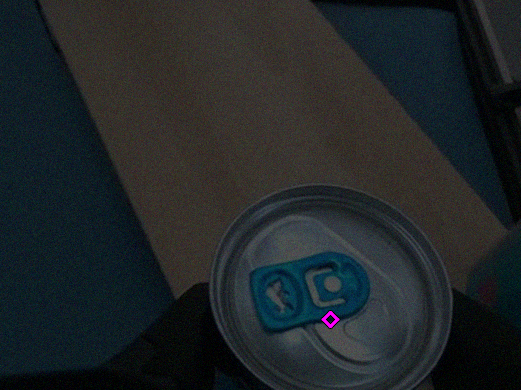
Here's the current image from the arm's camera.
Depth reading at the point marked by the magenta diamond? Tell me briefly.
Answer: Somewhere near 9.4 cm.
